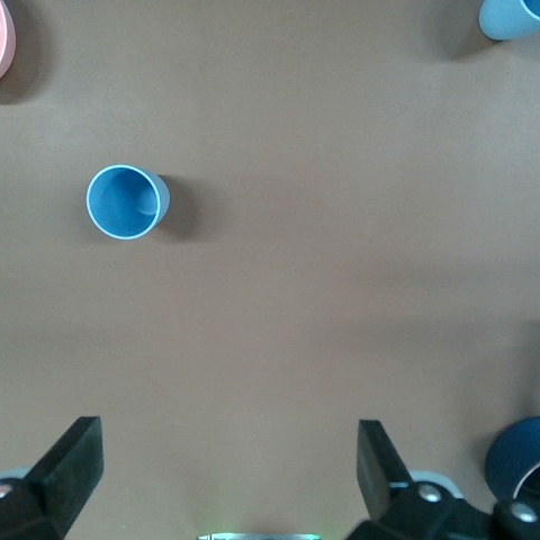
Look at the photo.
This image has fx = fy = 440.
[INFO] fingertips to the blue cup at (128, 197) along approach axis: 40.2 cm
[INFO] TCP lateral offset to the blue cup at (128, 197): 15.5 cm to the left
